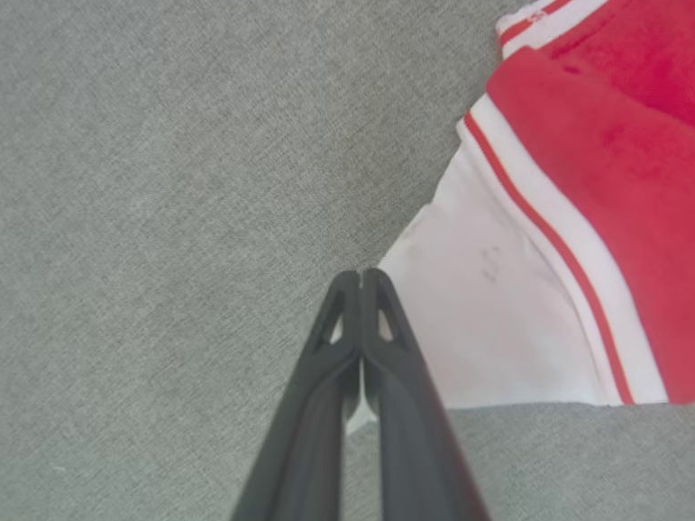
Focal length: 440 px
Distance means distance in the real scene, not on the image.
Query: Distance between the spot at (274, 261) and the spot at (126, 186) please
Roughly is fine.
Result: Approx. 7 cm
Query: Distance between the spot at (317, 261) and the spot at (57, 170) please
Roughly is fine.
Result: Approx. 12 cm
Query: Distance between the spot at (260, 273) and the spot at (178, 271) please
Roughly is fine.
Result: Approx. 4 cm
Query: What's the depth to the spot at (126, 186)? Roughly is fine.
Result: Approx. 19 cm
Query: What distance is the spot at (260, 273) from the camera at? Roughly is fine.
Result: Approx. 18 cm
Query: What's the depth to the spot at (605, 514)? Roughly is fine.
Result: Approx. 17 cm
Query: What depth would a depth sensor at the camera report for the spot at (317, 261)? Roughly is fine.
Result: Approx. 17 cm
Query: Report the depth value at the spot at (178, 271). Roughly is fine.
Result: Approx. 18 cm
